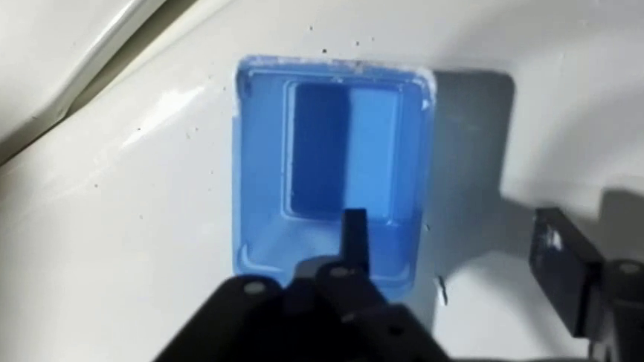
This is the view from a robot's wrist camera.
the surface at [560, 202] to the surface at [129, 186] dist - 178 mm.
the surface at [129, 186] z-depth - 237 mm.
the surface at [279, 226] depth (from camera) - 217 mm.
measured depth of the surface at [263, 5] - 210 mm.
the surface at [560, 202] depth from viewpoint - 214 mm.
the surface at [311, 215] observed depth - 226 mm.
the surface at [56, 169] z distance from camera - 242 mm.
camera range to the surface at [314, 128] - 216 mm.
